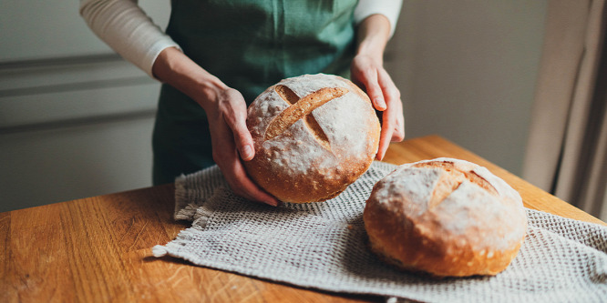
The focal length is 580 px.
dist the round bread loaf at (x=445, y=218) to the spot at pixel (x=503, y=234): 77 mm
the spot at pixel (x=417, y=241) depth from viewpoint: 726 mm
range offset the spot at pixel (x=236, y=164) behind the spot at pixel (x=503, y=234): 125 mm
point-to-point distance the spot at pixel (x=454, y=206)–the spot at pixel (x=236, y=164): 317 mm
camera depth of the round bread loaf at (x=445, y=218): 728 mm
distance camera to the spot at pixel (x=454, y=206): 738 mm
